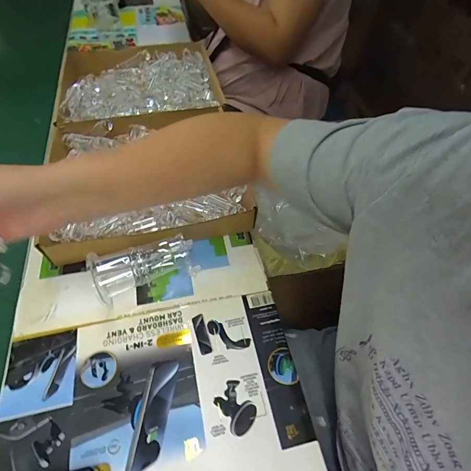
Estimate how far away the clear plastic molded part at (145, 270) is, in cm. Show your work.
Opposite edges: (86, 268), (191, 247)
True size ≈ 14.7 cm
Size in pixels = √((191 - 86)² + (268 - 247)²) = 107 px
Focal length ≈ 320 px
Depth = focal length × true size / size in pixels = 320 × 14.7 / 107 = 44.0 cm
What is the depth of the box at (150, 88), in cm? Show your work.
Opposite edges: (59, 105), (213, 88)
True size ≈ 33.6 cm
Size in pixels = √((213 - 59)² + (105 - 88)²) = 155 px
Depth = focal length × true size / size in pixels = 320 × 33.6 / 155 = 69.4 cm
